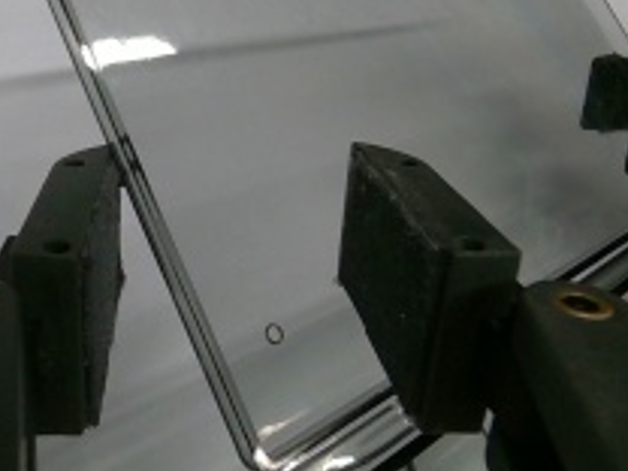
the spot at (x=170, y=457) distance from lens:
0.13 meters
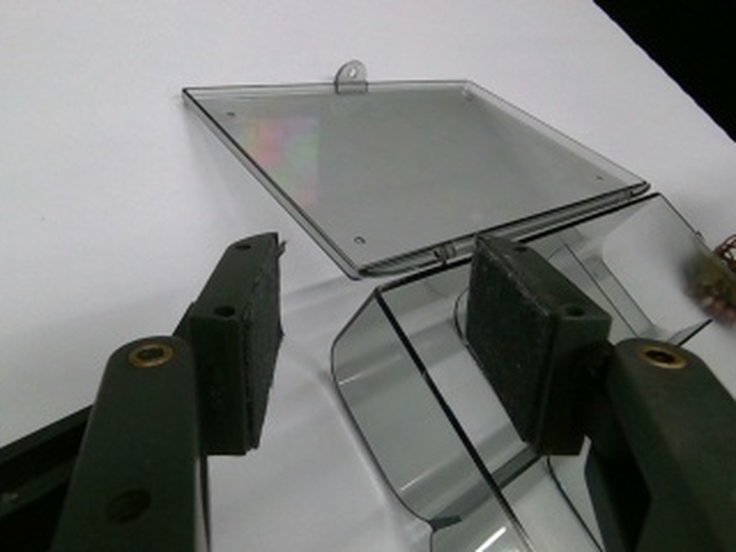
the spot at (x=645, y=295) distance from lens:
0.26 meters
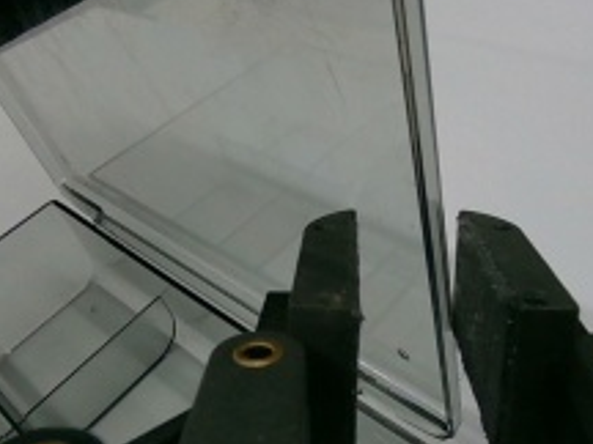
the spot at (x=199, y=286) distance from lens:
0.19 meters
